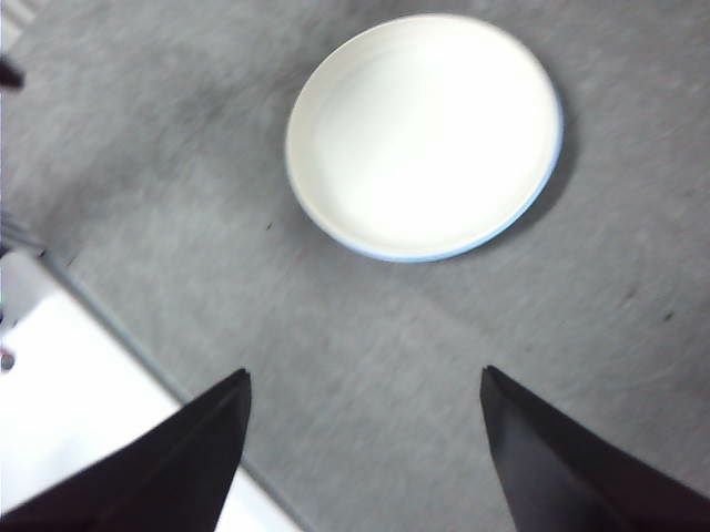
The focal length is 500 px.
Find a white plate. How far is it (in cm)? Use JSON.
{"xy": [425, 130], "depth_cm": 40.2}
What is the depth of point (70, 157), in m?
0.531
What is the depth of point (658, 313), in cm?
31.2
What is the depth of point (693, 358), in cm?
30.0
